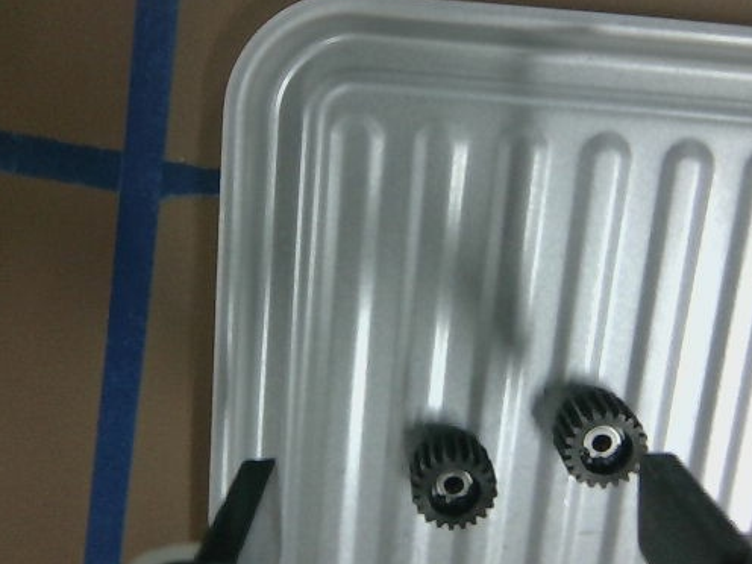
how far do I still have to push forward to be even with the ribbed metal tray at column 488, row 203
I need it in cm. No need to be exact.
2
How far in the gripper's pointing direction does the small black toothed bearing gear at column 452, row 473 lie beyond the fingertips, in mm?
17
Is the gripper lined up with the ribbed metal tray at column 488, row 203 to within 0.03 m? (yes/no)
no
